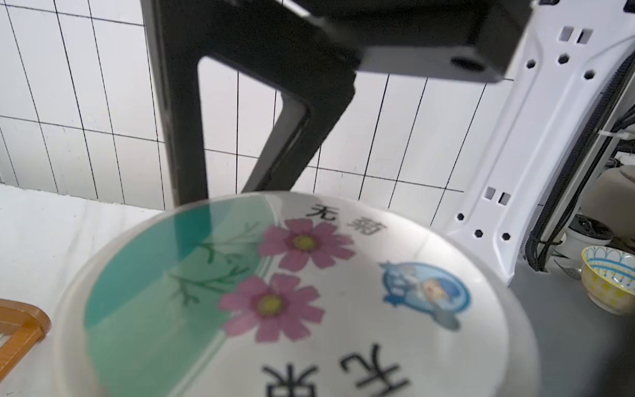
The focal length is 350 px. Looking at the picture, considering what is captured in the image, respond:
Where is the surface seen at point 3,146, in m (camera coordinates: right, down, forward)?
(-0.552, -0.085, 0.565)

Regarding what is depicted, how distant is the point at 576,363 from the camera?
0.442 meters

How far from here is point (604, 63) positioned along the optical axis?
27.2 centimetres

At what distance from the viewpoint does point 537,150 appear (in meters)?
0.286

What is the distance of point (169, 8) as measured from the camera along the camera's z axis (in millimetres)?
78

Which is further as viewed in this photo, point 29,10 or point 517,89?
point 29,10

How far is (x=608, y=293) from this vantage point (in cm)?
53.6

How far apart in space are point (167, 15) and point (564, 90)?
0.949 ft

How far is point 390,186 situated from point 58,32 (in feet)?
1.865

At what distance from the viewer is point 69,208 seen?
51.1 cm

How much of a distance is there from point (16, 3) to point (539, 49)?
26.09 inches

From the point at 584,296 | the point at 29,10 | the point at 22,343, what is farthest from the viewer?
the point at 584,296

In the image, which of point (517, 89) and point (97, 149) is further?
point (97, 149)

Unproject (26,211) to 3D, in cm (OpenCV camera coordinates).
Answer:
(-44.4, 1.9, 48.4)

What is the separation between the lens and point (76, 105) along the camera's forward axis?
543mm

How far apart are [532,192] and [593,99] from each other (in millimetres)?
70

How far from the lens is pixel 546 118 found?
282mm
